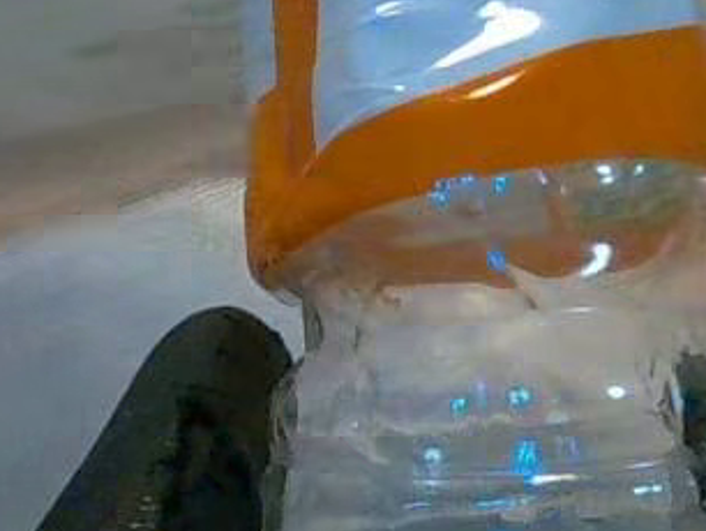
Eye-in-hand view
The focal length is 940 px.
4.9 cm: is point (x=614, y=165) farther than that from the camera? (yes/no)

Yes

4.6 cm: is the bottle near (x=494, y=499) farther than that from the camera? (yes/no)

Yes

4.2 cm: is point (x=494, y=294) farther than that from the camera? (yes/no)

Yes

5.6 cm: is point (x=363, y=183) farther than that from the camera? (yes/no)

Yes

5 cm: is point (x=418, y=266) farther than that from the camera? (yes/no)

Yes

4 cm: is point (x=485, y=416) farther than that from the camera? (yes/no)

Yes

